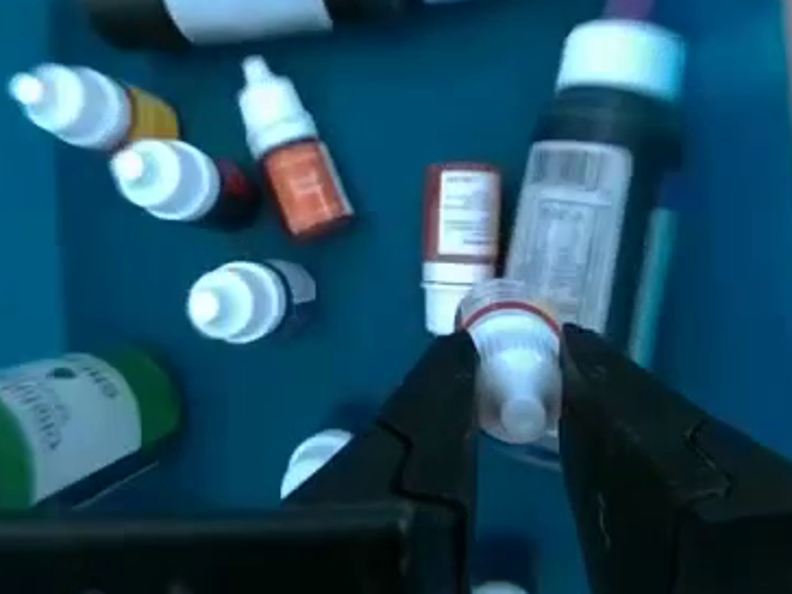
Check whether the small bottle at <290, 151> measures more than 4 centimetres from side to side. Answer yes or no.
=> no
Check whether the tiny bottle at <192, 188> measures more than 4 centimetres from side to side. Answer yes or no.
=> no
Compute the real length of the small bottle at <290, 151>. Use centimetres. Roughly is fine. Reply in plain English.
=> Measured end to end, the small bottle at <290, 151> is approximately 5 centimetres.
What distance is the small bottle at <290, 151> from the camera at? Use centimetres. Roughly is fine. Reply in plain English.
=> The small bottle at <290, 151> appears at a camera distance of 18 centimetres.
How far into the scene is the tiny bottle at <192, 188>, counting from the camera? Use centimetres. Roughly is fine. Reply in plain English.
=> The z-distance from the camera to the tiny bottle at <192, 188> is 16 centimetres.
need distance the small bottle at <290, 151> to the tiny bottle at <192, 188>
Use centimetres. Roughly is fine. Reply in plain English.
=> A straight line from the small bottle at <290, 151> to the tiny bottle at <192, 188> would be 3 centimetres long.
